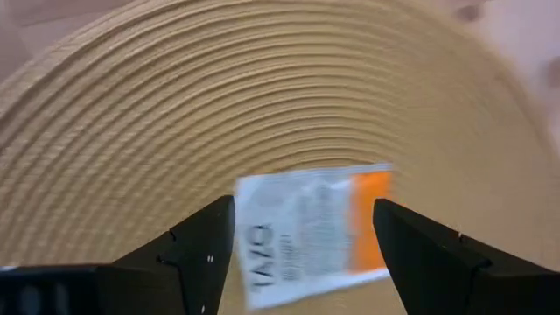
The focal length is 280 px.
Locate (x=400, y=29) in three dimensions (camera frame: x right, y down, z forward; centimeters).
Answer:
(6.4, -7.1, 15.3)

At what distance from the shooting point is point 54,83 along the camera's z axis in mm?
113

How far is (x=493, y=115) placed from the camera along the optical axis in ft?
0.581

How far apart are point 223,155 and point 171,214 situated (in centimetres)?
3.6

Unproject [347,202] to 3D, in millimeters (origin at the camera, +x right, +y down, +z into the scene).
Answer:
(35, 23, 151)

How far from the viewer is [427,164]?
0.545 ft

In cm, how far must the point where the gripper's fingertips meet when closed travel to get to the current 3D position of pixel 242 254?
5.0

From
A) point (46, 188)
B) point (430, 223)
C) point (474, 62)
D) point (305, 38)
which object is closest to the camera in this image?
point (430, 223)

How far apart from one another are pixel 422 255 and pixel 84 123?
132mm

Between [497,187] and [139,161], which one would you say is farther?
[497,187]

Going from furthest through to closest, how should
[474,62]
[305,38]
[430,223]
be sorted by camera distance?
[474,62]
[305,38]
[430,223]

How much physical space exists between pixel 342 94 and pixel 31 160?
139 mm

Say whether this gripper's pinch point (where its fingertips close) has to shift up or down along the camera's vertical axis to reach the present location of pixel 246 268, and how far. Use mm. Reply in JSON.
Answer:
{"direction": "down", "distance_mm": 35}

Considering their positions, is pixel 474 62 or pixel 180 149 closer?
pixel 180 149

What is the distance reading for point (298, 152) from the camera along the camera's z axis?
0.468 ft

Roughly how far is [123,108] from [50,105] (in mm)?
27

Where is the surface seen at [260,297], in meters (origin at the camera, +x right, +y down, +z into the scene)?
(-0.011, 0.070, 0.143)

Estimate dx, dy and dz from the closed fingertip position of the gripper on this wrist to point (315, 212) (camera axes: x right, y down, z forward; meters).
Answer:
(0.007, 0.008, 0.037)

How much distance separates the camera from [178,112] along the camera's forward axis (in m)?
0.126

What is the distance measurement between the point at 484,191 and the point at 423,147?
0.189ft

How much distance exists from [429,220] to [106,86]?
0.131 meters

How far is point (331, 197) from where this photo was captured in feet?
0.486

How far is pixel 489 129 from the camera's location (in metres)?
0.177

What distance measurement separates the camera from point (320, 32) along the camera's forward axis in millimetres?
138

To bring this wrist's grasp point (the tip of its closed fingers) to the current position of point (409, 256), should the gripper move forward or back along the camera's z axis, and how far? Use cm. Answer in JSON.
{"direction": "back", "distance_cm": 2.8}

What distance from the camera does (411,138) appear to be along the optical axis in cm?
16.1

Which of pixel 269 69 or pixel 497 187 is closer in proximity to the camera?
pixel 269 69
